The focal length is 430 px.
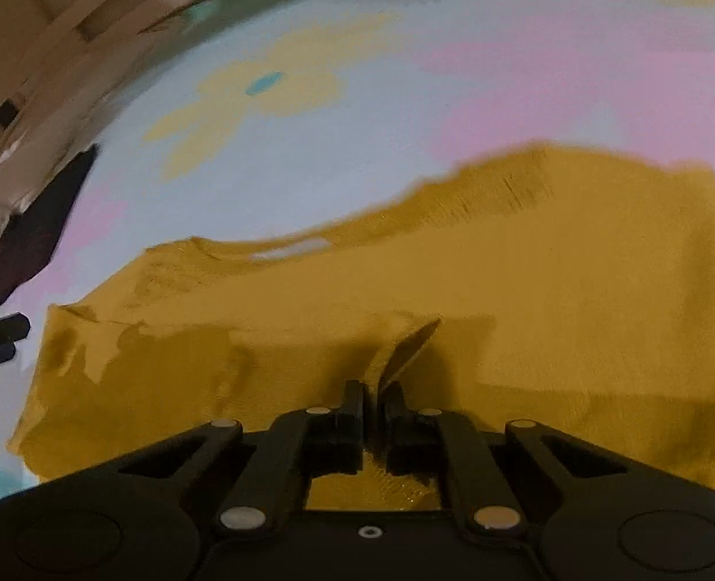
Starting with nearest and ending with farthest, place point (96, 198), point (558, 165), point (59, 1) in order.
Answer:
1. point (558, 165)
2. point (96, 198)
3. point (59, 1)

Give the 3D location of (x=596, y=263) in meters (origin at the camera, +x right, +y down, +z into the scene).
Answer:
(0.097, -0.011, 0.156)

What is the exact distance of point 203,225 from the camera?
30.5 cm

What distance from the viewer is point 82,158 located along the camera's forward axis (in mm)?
542

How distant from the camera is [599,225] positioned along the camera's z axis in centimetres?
16.4

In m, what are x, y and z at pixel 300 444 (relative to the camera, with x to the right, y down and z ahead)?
(-0.012, 0.031, 0.082)

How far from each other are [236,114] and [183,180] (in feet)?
0.299

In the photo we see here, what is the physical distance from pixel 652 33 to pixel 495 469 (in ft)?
1.170

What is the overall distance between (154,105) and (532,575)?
679 mm

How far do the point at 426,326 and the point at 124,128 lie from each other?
1.971ft

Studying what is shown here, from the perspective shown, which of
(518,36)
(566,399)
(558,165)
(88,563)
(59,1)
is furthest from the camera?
(59,1)

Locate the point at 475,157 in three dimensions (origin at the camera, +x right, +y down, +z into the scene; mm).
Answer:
(66, -75, 229)

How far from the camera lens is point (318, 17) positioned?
0.486 m

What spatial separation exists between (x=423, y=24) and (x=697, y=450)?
40.9cm

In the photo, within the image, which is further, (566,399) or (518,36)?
(518,36)

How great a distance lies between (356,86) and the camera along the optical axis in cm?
33.2

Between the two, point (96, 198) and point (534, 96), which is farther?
point (96, 198)

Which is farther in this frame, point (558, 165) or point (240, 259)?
point (240, 259)

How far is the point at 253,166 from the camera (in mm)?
323

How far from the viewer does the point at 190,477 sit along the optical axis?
2.62 inches

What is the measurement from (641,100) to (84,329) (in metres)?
0.417

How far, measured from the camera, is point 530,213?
0.183m

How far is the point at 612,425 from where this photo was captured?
0.124m
